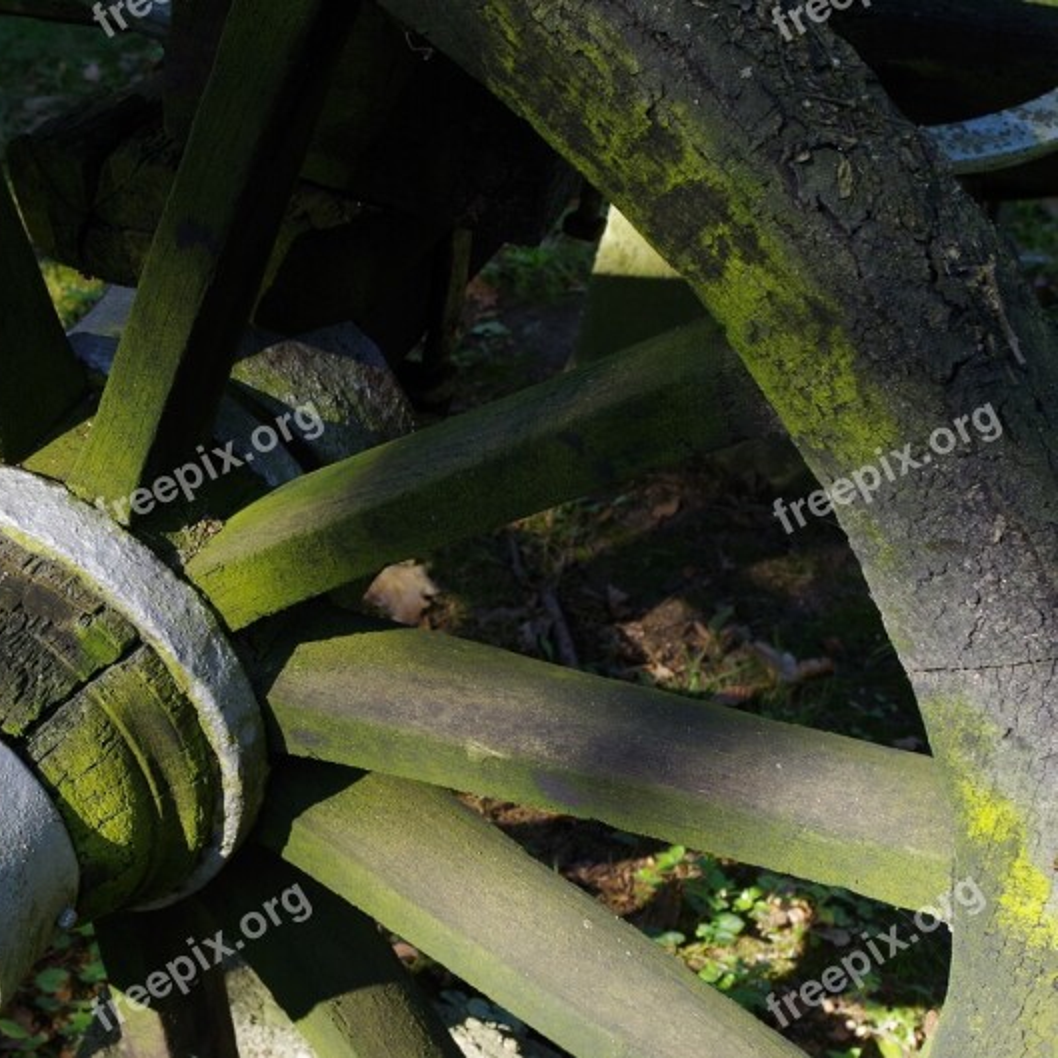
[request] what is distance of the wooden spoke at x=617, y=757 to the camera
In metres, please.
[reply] about 0.929 metres
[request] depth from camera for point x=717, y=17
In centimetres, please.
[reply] about 76.8 centimetres
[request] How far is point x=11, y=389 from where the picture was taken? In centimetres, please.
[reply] about 99.6 centimetres
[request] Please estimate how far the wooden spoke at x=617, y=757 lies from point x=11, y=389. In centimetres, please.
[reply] about 26.7 centimetres
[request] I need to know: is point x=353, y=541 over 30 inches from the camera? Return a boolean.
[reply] true
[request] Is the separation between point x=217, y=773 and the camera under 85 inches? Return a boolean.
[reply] true
